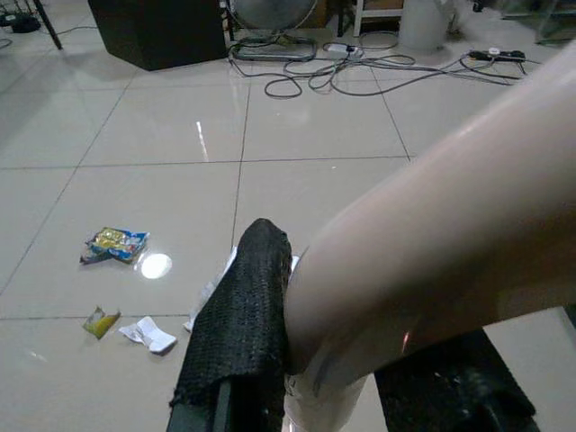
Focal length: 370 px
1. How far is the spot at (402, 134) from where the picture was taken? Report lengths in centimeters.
Around 121.2cm.
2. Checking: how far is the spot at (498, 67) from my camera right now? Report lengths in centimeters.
Around 150.8cm.
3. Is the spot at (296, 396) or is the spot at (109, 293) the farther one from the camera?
The spot at (109, 293).
